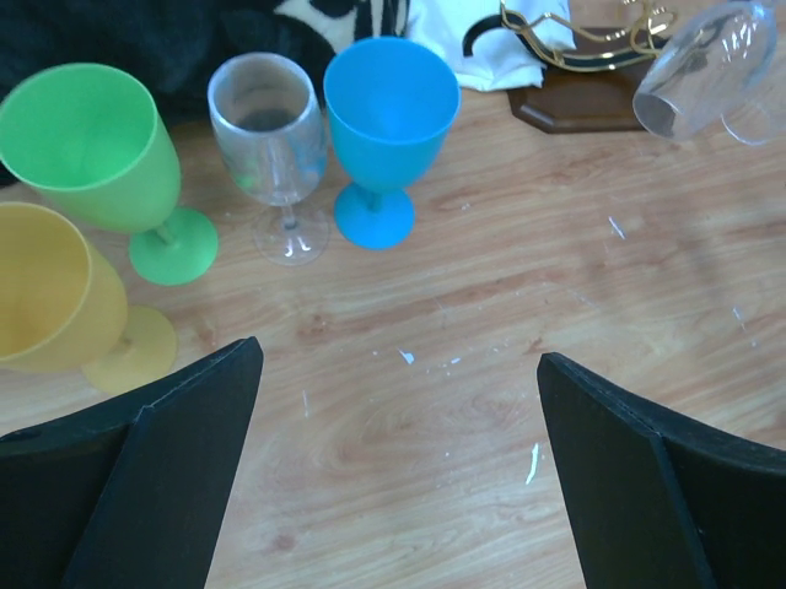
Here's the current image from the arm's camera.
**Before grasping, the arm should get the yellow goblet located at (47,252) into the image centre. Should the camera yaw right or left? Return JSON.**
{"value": "left"}

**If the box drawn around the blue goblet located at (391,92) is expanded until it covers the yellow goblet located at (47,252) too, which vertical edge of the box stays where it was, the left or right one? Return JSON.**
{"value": "right"}

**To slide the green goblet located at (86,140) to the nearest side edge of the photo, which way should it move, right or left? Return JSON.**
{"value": "left"}

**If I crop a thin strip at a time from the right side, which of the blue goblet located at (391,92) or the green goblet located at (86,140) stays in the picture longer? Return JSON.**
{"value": "the green goblet"}

